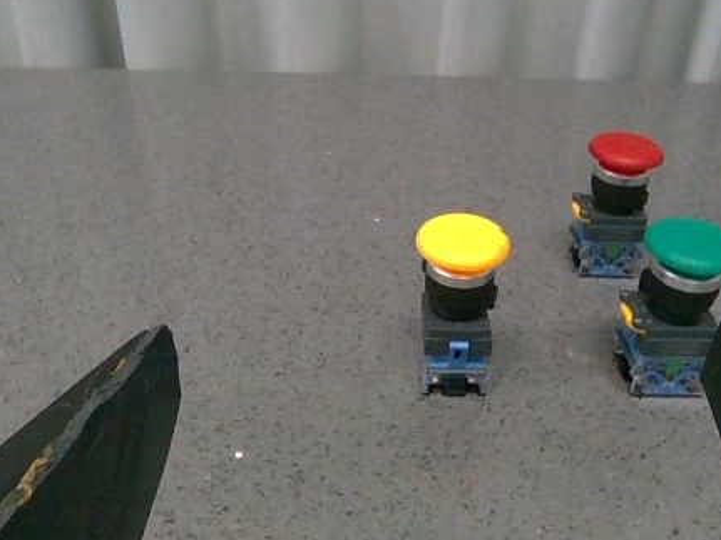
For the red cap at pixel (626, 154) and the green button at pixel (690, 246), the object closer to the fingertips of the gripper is the green button.
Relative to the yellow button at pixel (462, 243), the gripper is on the left.
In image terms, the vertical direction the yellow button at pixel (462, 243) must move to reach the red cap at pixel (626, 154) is up.
